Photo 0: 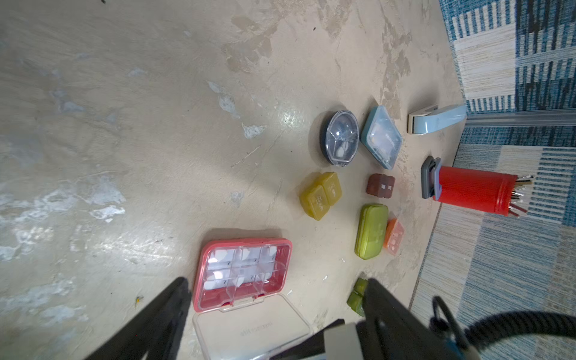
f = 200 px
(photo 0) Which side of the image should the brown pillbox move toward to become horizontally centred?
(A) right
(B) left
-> B
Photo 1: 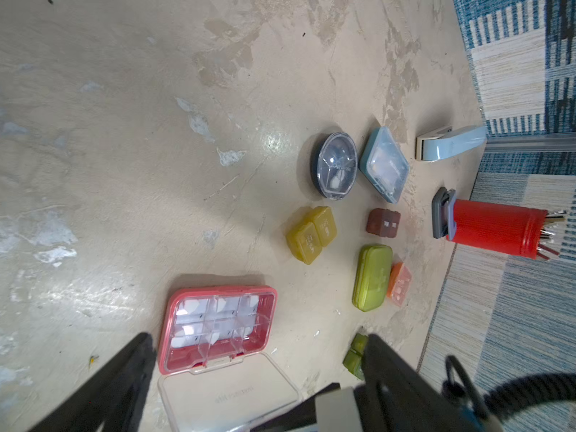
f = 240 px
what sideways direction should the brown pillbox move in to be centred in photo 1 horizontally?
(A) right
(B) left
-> B
